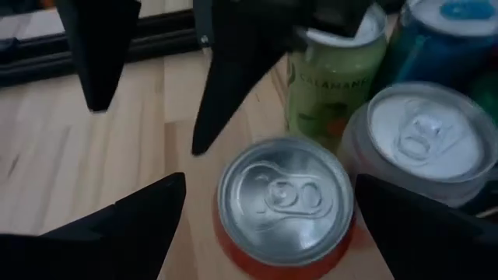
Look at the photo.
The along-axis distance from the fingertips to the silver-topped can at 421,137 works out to 1 cm.
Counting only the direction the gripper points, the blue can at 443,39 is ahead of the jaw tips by 5 cm.
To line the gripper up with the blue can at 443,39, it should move 10 cm right and 6 cm up.
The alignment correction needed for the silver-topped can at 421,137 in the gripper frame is 7 cm right and 2 cm up.
